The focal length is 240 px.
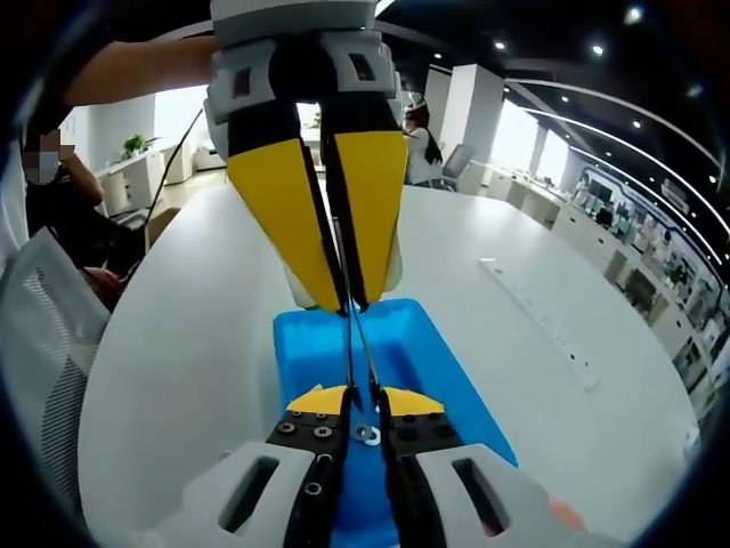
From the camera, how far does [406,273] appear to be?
1.107 feet

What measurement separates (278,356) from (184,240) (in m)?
0.331

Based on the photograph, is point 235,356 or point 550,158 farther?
point 550,158

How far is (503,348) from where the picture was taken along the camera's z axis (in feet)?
0.799

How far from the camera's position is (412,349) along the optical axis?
20.7 centimetres

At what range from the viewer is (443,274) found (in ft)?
1.149

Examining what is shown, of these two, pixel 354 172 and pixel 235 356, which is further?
pixel 235 356

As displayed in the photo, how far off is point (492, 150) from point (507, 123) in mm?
738

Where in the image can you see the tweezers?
[350, 344]

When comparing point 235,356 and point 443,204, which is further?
point 443,204

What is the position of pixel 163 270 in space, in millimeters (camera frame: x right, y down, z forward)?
(-291, -14, 254)

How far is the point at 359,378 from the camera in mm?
194

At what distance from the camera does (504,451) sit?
0.107m

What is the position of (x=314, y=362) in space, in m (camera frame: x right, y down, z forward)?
(-0.046, 0.072, 0.198)

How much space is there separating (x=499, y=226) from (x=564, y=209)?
2.130 meters

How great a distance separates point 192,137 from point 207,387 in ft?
14.540

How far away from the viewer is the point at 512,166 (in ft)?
12.405

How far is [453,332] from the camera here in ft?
0.843
